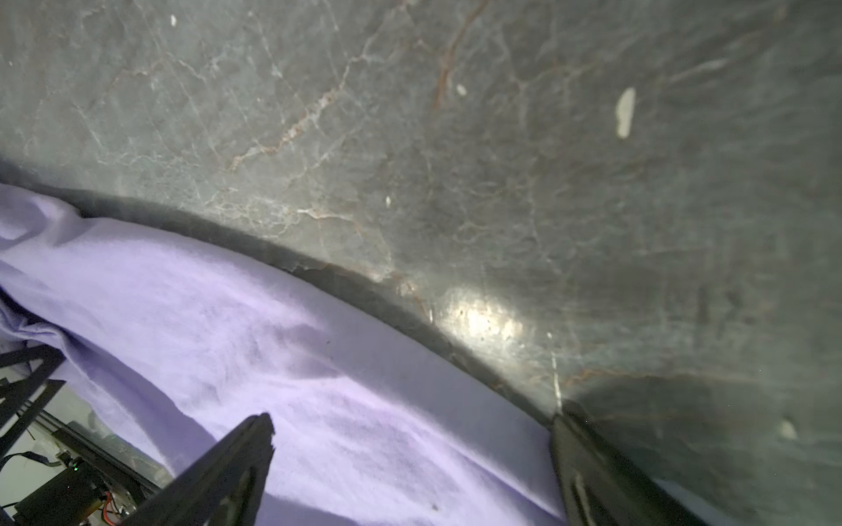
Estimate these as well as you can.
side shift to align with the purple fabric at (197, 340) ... Left 11.4 centimeters
